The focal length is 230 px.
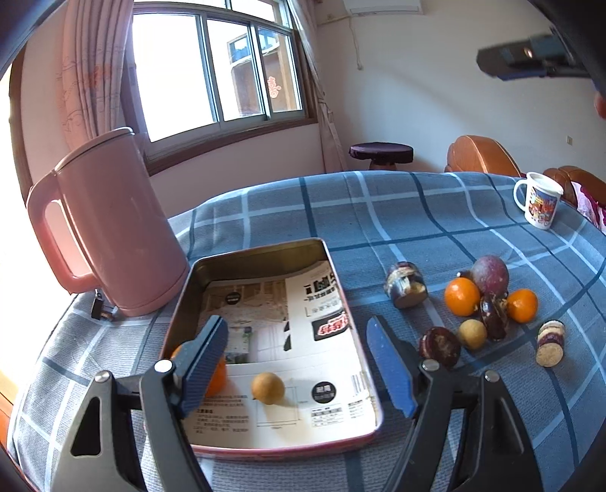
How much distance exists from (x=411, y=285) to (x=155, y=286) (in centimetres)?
29.4

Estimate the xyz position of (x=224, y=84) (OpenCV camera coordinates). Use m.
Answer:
(-0.483, -1.174, 1.172)

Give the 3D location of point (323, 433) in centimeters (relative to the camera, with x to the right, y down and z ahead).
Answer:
(1.9, 12.3, 12.9)

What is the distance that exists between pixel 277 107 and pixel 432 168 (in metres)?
1.718

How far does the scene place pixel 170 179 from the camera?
3.158ft

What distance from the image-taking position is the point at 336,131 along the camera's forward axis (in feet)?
7.573

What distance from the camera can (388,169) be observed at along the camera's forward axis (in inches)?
74.36

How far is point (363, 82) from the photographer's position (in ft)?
6.064

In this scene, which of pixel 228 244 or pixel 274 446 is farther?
pixel 228 244

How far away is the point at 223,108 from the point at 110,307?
1.430 meters

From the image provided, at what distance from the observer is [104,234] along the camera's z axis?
0.203 metres

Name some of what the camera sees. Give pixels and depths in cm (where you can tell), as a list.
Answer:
- small tan fruit (268, 388): 14.3 cm
- tall pink kettle (110, 231): 20.6 cm
- printed white mug (538, 204)
- metal tray (265, 251): 25.3 cm

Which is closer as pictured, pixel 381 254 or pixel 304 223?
pixel 381 254

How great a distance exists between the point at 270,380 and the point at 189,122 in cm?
140.1

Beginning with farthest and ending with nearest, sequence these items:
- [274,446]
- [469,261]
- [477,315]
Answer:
[469,261] > [477,315] > [274,446]

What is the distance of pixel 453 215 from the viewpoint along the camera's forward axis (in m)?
0.345

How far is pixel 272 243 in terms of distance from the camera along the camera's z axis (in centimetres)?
35.5

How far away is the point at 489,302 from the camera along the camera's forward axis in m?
0.151
